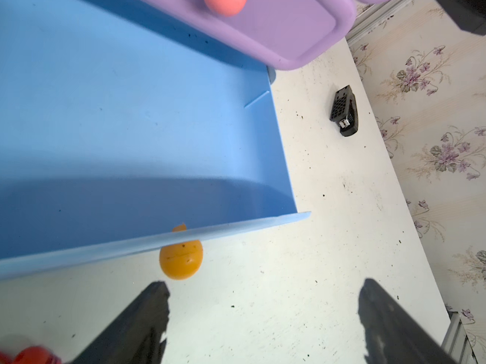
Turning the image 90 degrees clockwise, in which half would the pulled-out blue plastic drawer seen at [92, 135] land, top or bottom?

Top

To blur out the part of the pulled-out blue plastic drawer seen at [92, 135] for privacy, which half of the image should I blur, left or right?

Left

